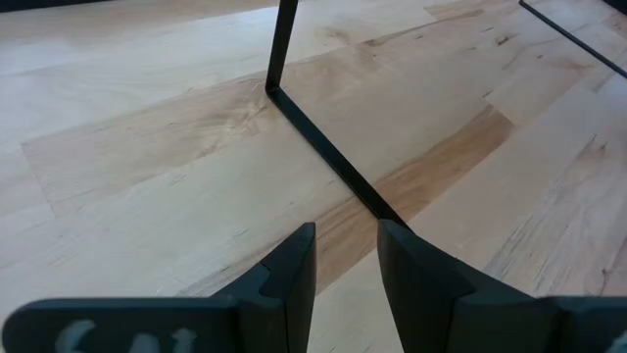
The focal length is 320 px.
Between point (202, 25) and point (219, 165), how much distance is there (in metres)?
0.113

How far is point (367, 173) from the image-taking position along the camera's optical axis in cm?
18.3

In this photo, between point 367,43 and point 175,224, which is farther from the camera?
point 367,43

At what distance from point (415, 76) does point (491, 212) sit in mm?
119

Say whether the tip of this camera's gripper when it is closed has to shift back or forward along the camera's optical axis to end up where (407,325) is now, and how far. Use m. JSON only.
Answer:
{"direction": "back", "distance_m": 0.029}

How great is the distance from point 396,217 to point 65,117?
6.74 inches

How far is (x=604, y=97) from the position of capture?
1.056 feet

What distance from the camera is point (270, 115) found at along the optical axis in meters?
0.186

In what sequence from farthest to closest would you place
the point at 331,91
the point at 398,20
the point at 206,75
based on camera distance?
1. the point at 398,20
2. the point at 331,91
3. the point at 206,75

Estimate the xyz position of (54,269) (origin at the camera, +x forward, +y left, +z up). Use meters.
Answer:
(0.116, 0.097, -0.033)

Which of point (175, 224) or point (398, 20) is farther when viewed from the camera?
point (398, 20)

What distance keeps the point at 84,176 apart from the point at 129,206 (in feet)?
0.081

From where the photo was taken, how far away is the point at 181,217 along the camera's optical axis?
0.139 m

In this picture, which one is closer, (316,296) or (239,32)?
(316,296)

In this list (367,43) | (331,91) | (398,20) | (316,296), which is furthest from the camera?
(398,20)

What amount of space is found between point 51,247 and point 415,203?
0.555 feet

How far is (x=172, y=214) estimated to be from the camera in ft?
0.455

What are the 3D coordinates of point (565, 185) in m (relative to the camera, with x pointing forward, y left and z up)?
(0.226, -0.180, -0.004)

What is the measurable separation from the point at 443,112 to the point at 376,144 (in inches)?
2.89

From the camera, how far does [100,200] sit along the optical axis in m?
0.133

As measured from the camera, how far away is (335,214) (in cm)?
16.2

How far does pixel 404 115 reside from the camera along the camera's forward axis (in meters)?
0.220

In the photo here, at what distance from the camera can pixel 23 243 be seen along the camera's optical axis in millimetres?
118

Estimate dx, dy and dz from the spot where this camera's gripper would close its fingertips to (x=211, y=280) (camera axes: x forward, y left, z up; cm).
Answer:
(1.9, 5.3, -2.2)

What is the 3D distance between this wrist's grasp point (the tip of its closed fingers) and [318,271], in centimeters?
4.1

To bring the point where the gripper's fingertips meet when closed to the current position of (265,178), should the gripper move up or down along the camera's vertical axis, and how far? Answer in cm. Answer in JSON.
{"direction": "up", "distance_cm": 1.9}

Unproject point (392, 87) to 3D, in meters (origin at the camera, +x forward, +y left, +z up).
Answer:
(0.233, -0.056, 0.068)
